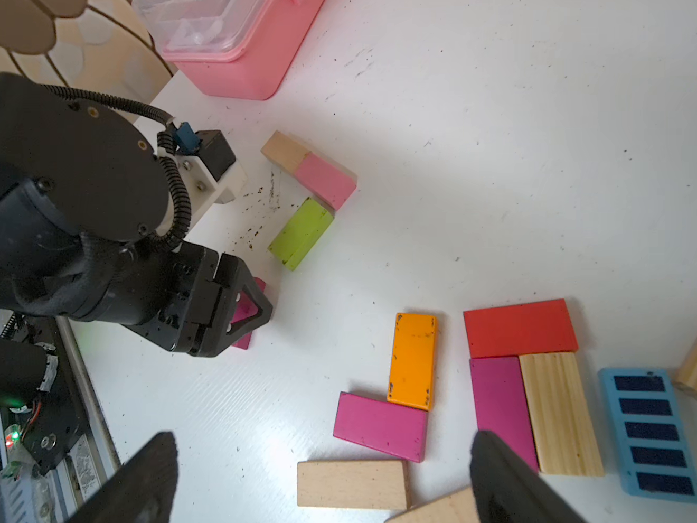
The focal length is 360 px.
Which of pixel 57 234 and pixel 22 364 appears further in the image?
pixel 22 364

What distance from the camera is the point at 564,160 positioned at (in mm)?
280

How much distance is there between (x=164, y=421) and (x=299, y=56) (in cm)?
40.8

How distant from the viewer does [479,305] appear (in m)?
0.26

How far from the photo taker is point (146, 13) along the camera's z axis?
38.2 centimetres

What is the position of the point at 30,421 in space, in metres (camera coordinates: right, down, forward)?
(-0.336, 0.158, 0.346)

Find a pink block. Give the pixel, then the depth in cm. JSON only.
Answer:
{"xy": [328, 182], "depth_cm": 33.0}

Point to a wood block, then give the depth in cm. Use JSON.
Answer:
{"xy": [284, 149], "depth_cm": 36.7}

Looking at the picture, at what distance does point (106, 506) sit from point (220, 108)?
1.532 feet

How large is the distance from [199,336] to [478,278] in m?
0.20

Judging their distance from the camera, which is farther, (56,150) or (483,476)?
(56,150)

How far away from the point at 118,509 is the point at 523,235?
0.892 feet

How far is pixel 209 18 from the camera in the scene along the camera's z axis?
35.3 cm

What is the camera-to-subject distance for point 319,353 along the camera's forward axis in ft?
0.94

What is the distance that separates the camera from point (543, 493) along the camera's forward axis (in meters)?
0.08

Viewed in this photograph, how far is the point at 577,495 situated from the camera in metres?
0.21

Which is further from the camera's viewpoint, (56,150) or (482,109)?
(482,109)

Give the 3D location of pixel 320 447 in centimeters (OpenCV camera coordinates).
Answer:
(-2.2, 12.7, 26.1)

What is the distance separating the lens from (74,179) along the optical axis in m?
0.14
